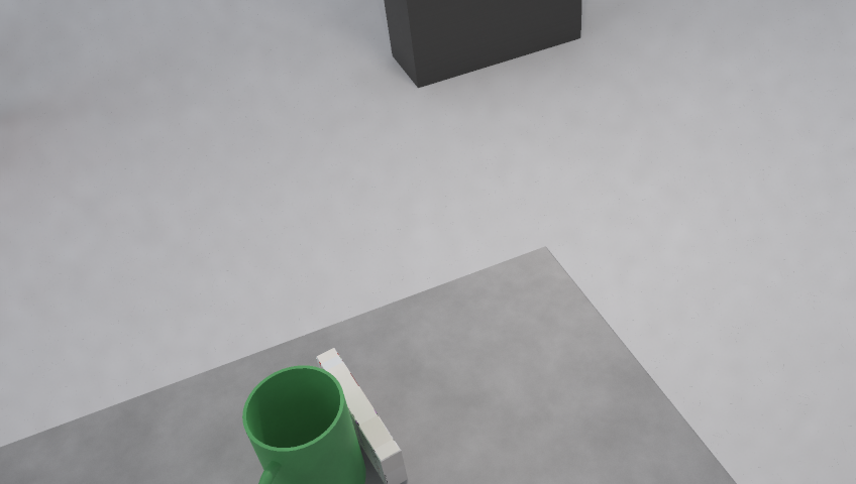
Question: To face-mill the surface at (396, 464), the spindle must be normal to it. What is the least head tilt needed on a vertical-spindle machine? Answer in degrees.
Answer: approx. 90°

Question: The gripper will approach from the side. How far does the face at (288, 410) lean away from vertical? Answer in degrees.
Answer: approx. 0°

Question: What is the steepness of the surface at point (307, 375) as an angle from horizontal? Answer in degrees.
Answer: approx. 90°

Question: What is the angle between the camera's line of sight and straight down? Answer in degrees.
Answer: approx. 48°

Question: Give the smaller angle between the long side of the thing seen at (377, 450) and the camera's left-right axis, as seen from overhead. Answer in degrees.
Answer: approx. 60°

